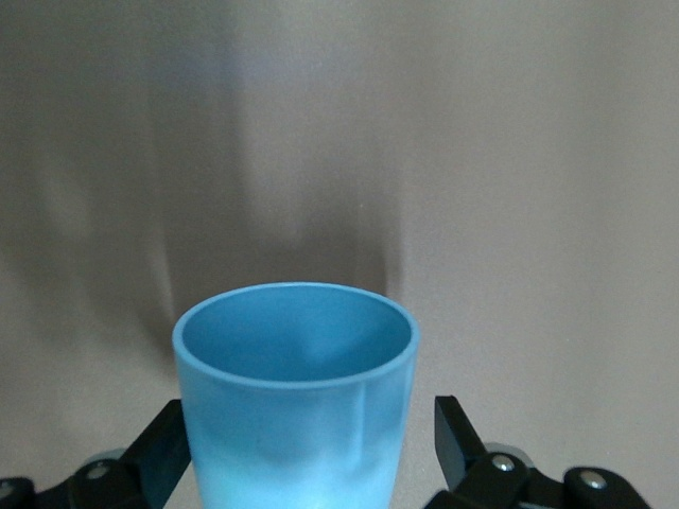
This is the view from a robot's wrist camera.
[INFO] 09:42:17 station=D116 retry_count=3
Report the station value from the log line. D116
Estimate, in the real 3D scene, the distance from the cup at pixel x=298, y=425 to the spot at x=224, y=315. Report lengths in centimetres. About 5.7 centimeters.
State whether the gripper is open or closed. Open, with fingers apart
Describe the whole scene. A blue cup with an open top stands at the bottom of the view, with a black gripper finger on either side of it. Behind it is a plain greyish-beige surface with soft shadows and faint patches of light.
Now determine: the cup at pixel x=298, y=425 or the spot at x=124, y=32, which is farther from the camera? The spot at x=124, y=32.
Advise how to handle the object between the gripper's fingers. Grip the cup gently by its sides and keep it upright in case there is something inside.
